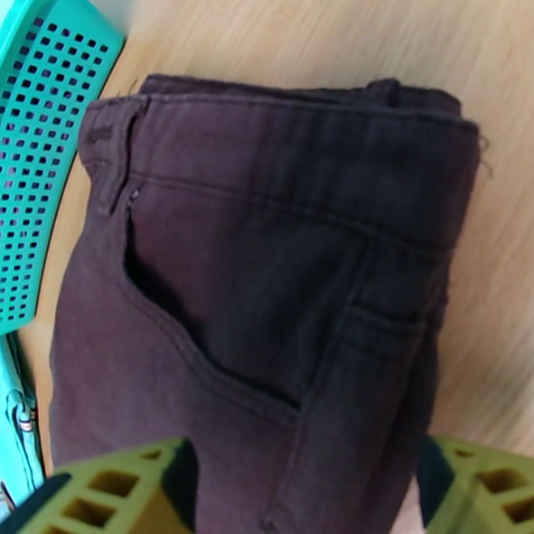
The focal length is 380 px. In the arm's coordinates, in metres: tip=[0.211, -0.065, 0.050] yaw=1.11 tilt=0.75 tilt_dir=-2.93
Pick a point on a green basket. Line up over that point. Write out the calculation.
Green basket: pixel (55, 48)
Going straight down, the gripper lands at: (340, 443)
Error right in the picture ~ -0.182 m
Error up in the picture ~ 0.208 m
Picture right, in the arm's axes = (cos(yaw), sin(yaw)) = (cos(1.11), sin(1.11)) = (0.445, 0.896)
Picture up, in the arm's axes = (-sin(yaw), cos(yaw)) = (-0.896, 0.445)
Move = error right * picture right + error up * picture up = -0.182 * (0.445, 0.896) + 0.208 * (-0.896, 0.445) = (-0.267, -0.071) m
New position = tip + move = (0.211, -0.065) + (-0.267, -0.071) = (-0.056, -0.136) m
Length of the move = sqrt((-0.267)**2 + (-0.071)**2) = 0.276 m
Lined up already (within 0.02 m)? 0.276 >= 0.02, so no
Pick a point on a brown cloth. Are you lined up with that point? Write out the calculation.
Brown cloth: pixel (254, 296)
Going straight down, the gripper lands at: (340, 443)
Error right in the picture ~ -0.028 m
Error up in the picture ~ 0.043 m
Picture right, in the arm's axes = (cos(yaw), sin(yaw)) = (cos(1.11), sin(1.11)) = (0.445, 0.896)
Picture up, in the arm's axes = (-sin(yaw), cos(yaw)) = (-0.896, 0.445)
Move = error right * picture right + error up * picture up = -0.028 * (0.445, 0.896) + 0.043 * (-0.896, 0.445) = (-0.051, -0.006) m
New position = tip + move = (0.211, -0.065) + (-0.051, -0.006) = (0.160, -0.071) m
Length of the move = sqrt((-0.051)**2 + (-0.006)**2) = 0.051 m
Lined up (within 0.02 m)? 0.051 >= 0.02, so no
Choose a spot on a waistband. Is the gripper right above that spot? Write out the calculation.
Waistband: pixel (377, 159)
Going straight down, the gripper lands at: (340, 443)
Error right in the picture ~ 0.016 m
Error up in the picture ~ 0.076 m
Picture right, in the arm's axes = (cos(yaw), sin(yaw)) = (cos(1.11), sin(1.11)) = (0.445, 0.896)
Picture up, in the arm's axes = (-sin(yaw), cos(yaw)) = (-0.896, 0.445)
Move = error right * picture right + error up * picture up = 0.016 * (0.445, 0.896) + 0.076 * (-0.896, 0.445) = (-0.061, 0.048) m
New position = tip + move = (0.211, -0.065) + (-0.061, 0.048) = (0.150, -0.017) m
Length of the move = sqrt((-0.061)**2 + 0.048**2) = 0.078 m
Lined up (within 0.02 m)? 0.078 >= 0.02, so no
